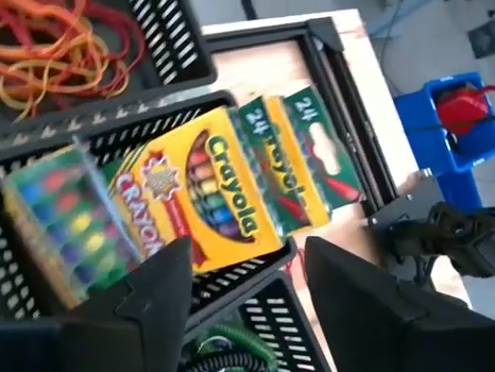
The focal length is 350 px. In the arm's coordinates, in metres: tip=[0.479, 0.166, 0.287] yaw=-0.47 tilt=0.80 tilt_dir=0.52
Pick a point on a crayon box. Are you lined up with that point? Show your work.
Crayon box: at (185, 189)
Where the gripper would land if it went straight down: (135, 276)
Offset right in the image ≈ 0.002 m
Offset up in the image ≈ 0.038 m
Image right, in the arm's axes = (cos(yaw), sin(yaw)) = (cos(-0.47), sin(-0.47)) = (0.892, -0.453)
Image up, in the arm's axes = (-sin(yaw), cos(yaw)) = (0.453, 0.892)
Move = offset right · image right + offset up · image up = 0.002 · (0.892, -0.453) + 0.038 · (0.453, 0.892) = (0.019, 0.033) m
Goal = tip + move = (0.479, 0.166) + (0.019, 0.033) = (0.498, 0.199) m
Length of the move = √(0.019² + 0.033²) = 0.038 m
Lined up (within 0.02 m)? 0.038 ≥ 0.02, so no
